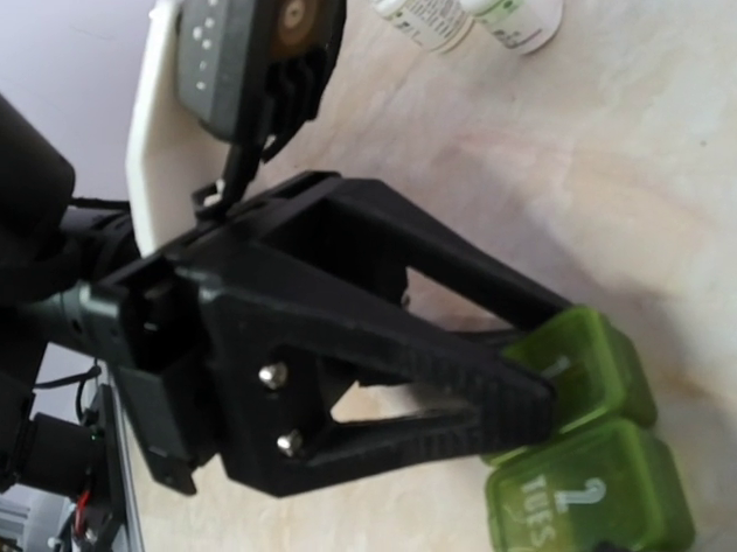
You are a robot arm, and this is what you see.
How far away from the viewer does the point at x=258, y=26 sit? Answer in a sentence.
The distance between the camera and the point at x=258, y=26 comes out to 12.1 centimetres.
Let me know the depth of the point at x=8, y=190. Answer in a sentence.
The z-distance from the camera to the point at x=8, y=190 is 15.9 centimetres.
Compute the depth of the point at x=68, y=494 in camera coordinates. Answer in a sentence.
The distance from the camera to the point at x=68, y=494 is 43.6 centimetres.
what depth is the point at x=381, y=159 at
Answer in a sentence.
The distance from the camera to the point at x=381, y=159 is 29.2 centimetres.
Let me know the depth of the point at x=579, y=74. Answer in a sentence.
The z-distance from the camera to the point at x=579, y=74 is 20.0 centimetres.
